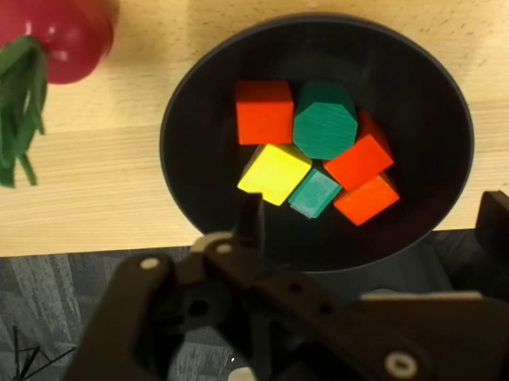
Query: The big green block located at [325, 130] less wide than 0.057 metres? Format: JSON
Result: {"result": true}
Query: Distance of the yellow block located at [275, 172] from the lens? I need it in meters. Format: JSON
Result: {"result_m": 0.247}
